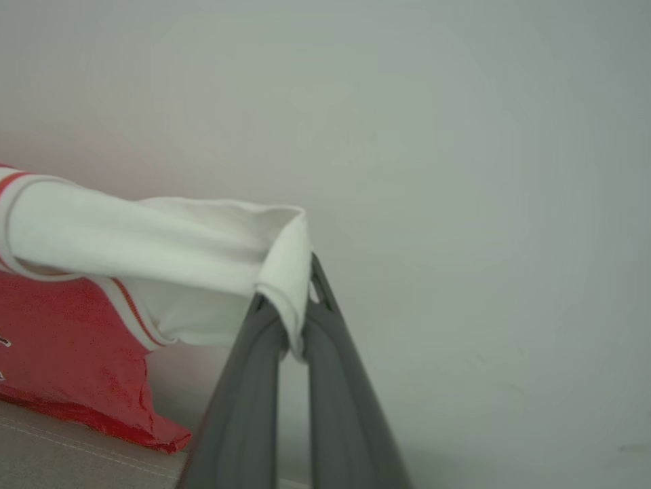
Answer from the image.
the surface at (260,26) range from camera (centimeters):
18.3
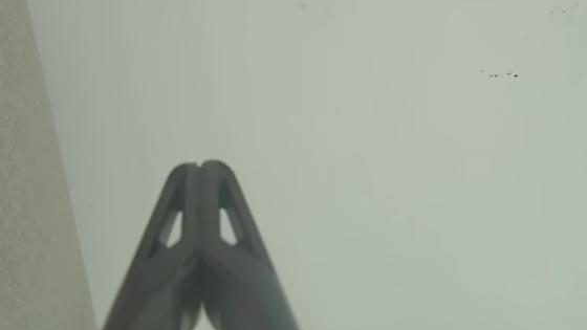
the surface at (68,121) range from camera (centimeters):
61.5
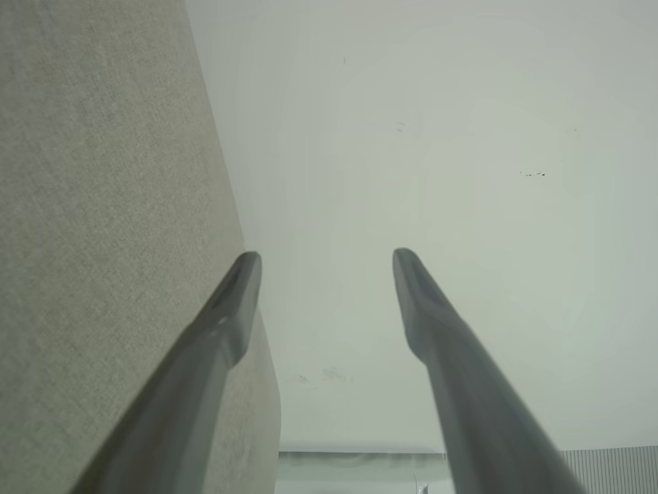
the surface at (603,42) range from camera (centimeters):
47.0
